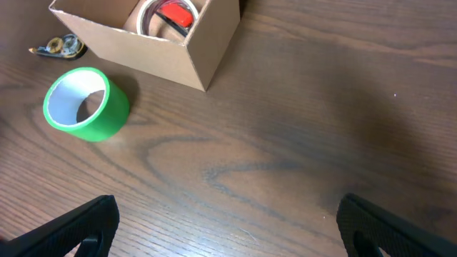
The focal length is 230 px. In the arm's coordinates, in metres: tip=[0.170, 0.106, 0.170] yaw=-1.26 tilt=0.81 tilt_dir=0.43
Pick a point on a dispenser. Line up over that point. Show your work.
Dispenser: pixel (61, 46)
Spot straight below the gripper: (247, 215)
Gap right in the picture ≈ -0.293 m
Gap up in the picture ≈ 0.254 m
Picture right, in the arm's axes = (cos(yaw), sin(yaw)) = (cos(-1.26), sin(-1.26)) = (0.306, -0.952)
Picture up, in the arm's axes = (-sin(yaw), cos(yaw)) = (0.952, 0.306)
Move = gap right * picture right + gap up * picture up = -0.293 * (0.306, -0.952) + 0.254 * (0.952, 0.306) = (0.152, 0.357) m
New position = tip + move = (0.170, 0.106) + (0.152, 0.357) = (0.322, 0.463) m
Length of the move = sqrt(0.152^2 + 0.357^2) = 0.388 m
Lined up before the move (within 0.02 m)? 0.388 >= 0.02, so no
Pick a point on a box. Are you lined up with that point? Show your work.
Box: pixel (153, 43)
Spot straight below the gripper: (247, 215)
Gap right in the picture ≈ -0.090 m
Gap up in the picture ≈ 0.171 m
Picture right, in the arm's axes = (cos(yaw), sin(yaw)) = (cos(-1.26), sin(-1.26)) = (0.306, -0.952)
Picture up, in the arm's axes = (-sin(yaw), cos(yaw)) = (0.952, 0.306)
Move = gap right * picture right + gap up * picture up = -0.090 * (0.306, -0.952) + 0.171 * (0.952, 0.306) = (0.135, 0.138) m
New position = tip + move = (0.170, 0.106) + (0.135, 0.138) = (0.305, 0.244) m
Length of the move = sqrt(0.135^2 + 0.138^2) = 0.193 m
Lined up (within 0.02 m)? 0.193 >= 0.02, so no
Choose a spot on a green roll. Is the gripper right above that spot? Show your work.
Green roll: pixel (86, 103)
Spot straight below the gripper: (247, 215)
Gap right in the picture ≈ -0.233 m
Gap up in the picture ≈ 0.154 m
Picture right, in the arm's axes = (cos(yaw), sin(yaw)) = (cos(-1.26), sin(-1.26)) = (0.306, -0.952)
Picture up, in the arm's axes = (-sin(yaw), cos(yaw)) = (0.952, 0.306)
Move = gap right * picture right + gap up * picture up = -0.233 * (0.306, -0.952) + 0.154 * (0.952, 0.306) = (0.075, 0.269) m
New position = tip + move = (0.170, 0.106) + (0.075, 0.269) = (0.245, 0.375) m
Length of the move = sqrt(0.075^2 + 0.269^2) = 0.279 m
Lined up (within 0.02 m)? 0.279 >= 0.02, so no
